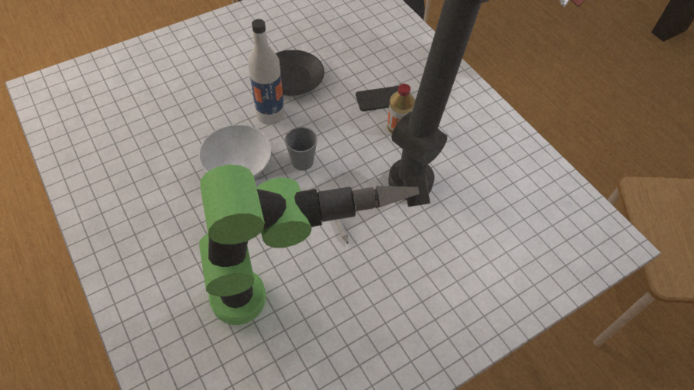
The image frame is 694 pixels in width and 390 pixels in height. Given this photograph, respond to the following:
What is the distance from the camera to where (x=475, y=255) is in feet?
4.225

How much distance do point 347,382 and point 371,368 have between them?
5.6 cm

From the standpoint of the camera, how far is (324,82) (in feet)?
5.204

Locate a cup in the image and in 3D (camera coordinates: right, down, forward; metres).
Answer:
(301, 142), at (-0.113, -0.131, 1.410)

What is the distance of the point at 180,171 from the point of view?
55.23 inches

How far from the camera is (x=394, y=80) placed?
1597 mm

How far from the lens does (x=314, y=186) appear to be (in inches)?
54.54

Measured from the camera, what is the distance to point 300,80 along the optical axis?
1.584 metres

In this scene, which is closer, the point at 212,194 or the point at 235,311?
the point at 212,194

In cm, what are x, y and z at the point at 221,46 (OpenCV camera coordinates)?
(-37.1, -43.9, 166.1)

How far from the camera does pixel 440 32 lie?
1.027 meters

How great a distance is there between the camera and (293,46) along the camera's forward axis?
1667 mm

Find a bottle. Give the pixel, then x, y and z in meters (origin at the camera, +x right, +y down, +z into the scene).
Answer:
[400, 105], at (0.131, -0.222, 1.396)

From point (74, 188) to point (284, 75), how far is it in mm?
624

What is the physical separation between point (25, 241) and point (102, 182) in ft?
3.531

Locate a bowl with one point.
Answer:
[235,148]

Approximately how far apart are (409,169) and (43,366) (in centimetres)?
149.0

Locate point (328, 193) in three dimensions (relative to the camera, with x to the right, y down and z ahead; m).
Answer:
(-0.035, -0.002, 1.027)

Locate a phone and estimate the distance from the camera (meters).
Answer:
(375, 98), 1.544 meters

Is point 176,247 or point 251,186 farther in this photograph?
point 176,247
